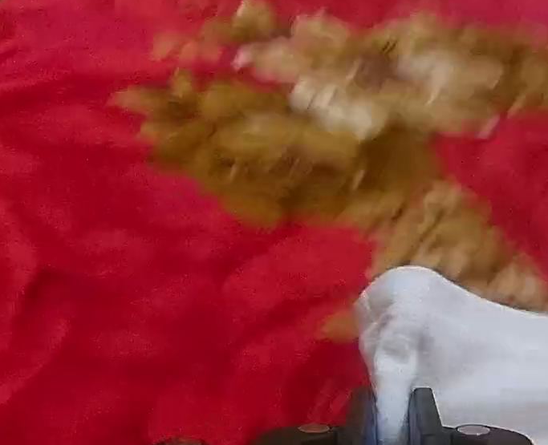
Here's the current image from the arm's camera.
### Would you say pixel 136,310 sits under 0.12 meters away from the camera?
nope

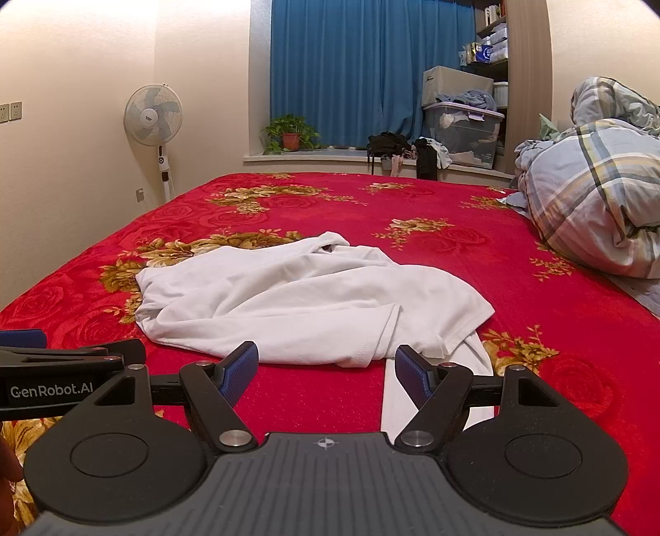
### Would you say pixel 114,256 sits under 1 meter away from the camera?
yep

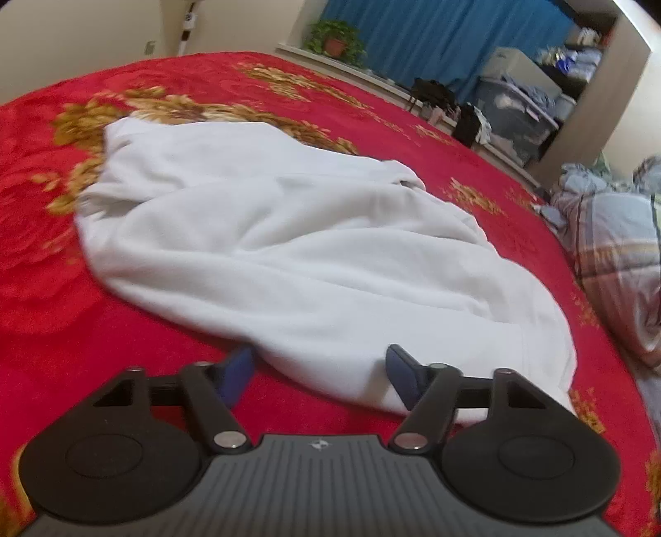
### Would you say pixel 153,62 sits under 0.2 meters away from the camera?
nope

